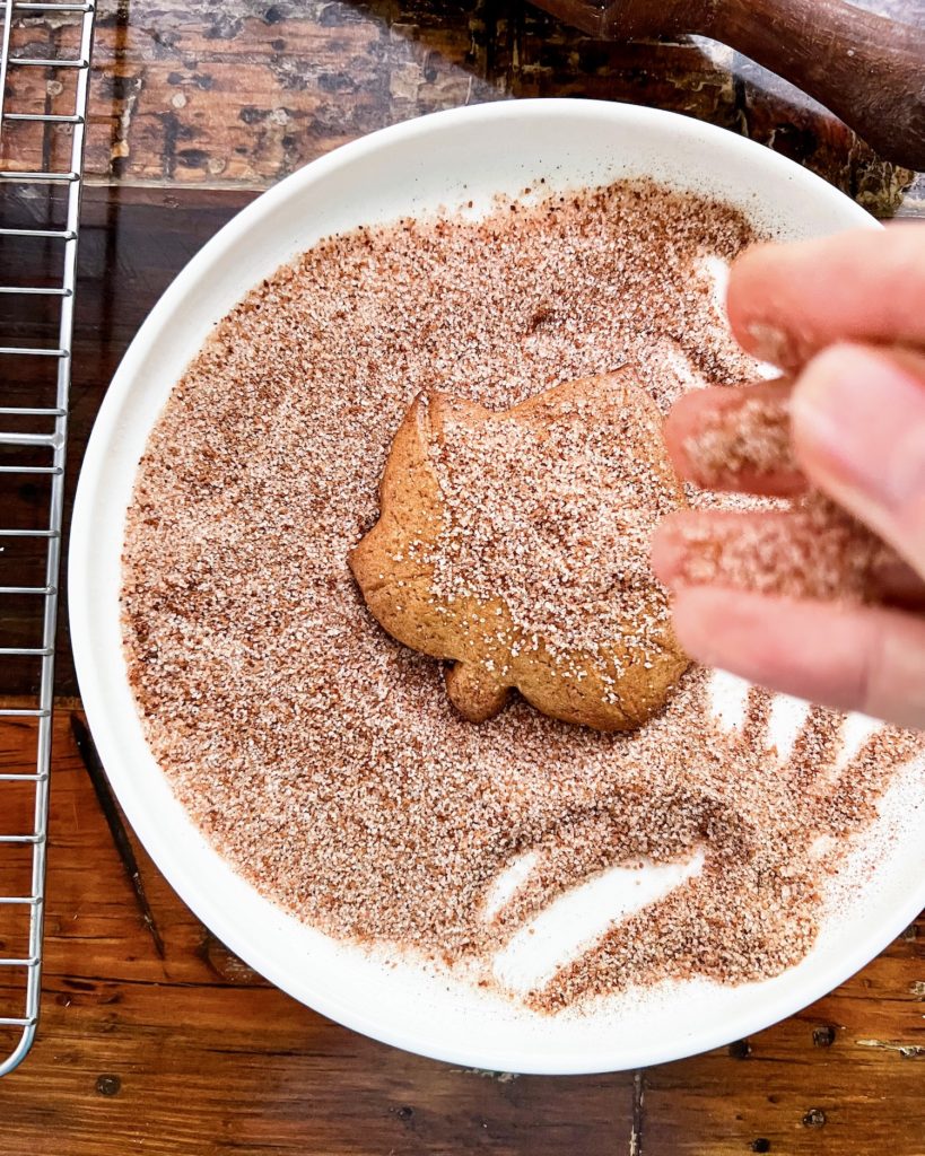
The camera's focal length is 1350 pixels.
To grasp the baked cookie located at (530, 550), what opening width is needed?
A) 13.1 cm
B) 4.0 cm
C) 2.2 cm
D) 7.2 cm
D) 7.2 cm
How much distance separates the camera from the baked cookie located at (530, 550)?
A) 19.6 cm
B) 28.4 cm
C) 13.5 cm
B) 28.4 cm
